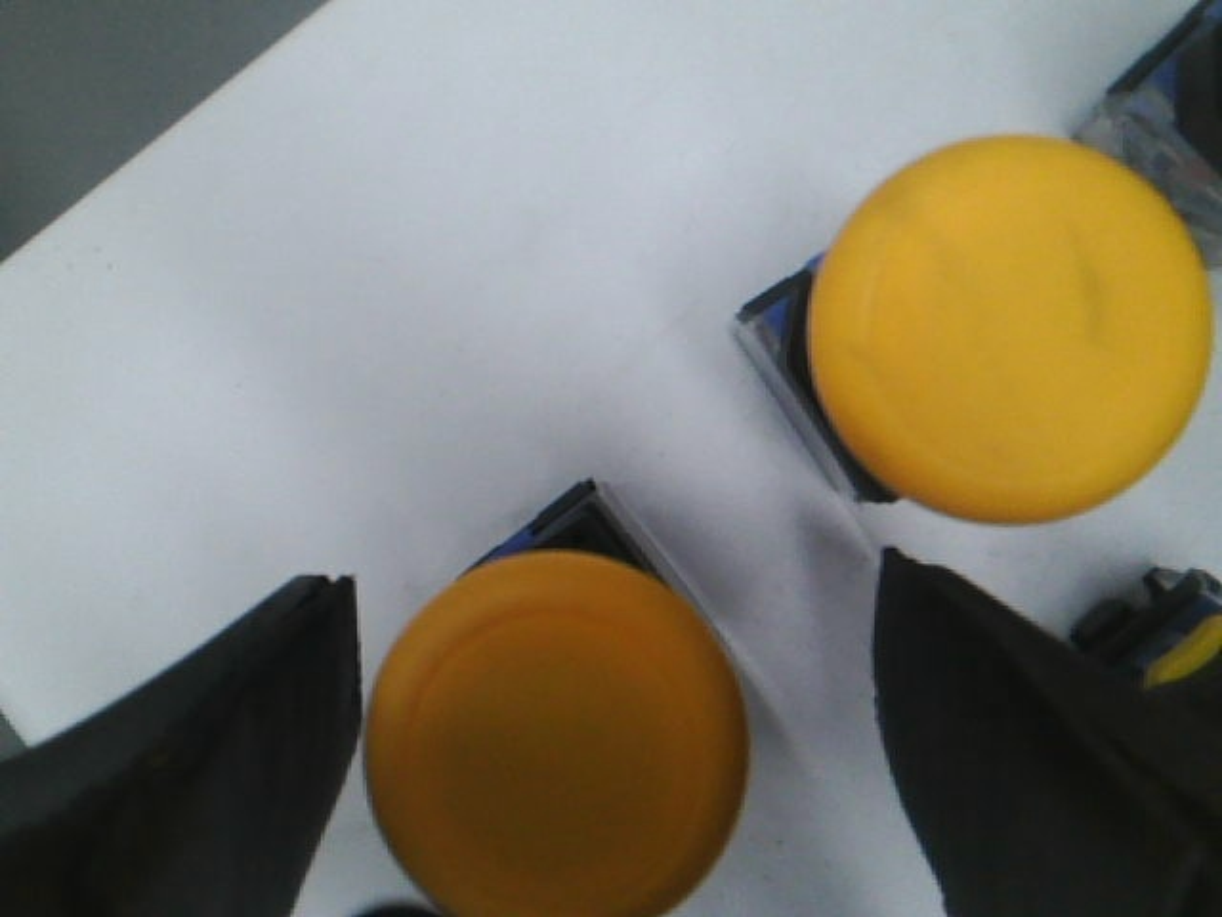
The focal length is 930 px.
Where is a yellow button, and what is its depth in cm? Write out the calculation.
Pixel: (552, 736)
Opposite edges: (408, 873), (707, 626)
Size in pixels = √((707 − 408)² + (873 − 626)²) = 388 px
True size ≈ 3.8 cm
Depth = focal length × true size / size in pixels = 930 × 3.8 / 388 = 9.1 cm
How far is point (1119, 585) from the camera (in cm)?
16.4
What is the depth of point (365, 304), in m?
0.17
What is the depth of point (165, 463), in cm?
17.0
